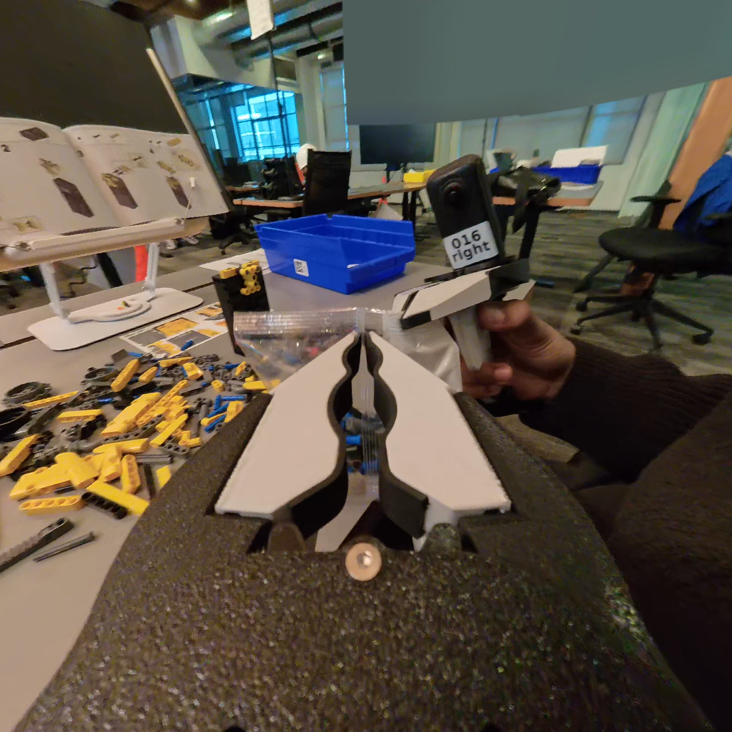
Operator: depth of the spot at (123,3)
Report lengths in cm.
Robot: 457 centimeters
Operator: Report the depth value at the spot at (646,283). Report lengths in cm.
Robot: 204 centimeters
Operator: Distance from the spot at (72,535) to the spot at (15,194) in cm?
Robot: 40 centimeters
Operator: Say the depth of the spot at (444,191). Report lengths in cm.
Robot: 24 centimeters
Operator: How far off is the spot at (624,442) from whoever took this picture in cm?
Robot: 26 centimeters
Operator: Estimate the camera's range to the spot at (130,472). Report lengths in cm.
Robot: 24 centimeters
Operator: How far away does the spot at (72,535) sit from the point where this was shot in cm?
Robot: 21 centimeters
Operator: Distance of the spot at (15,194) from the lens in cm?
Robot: 36 centimeters
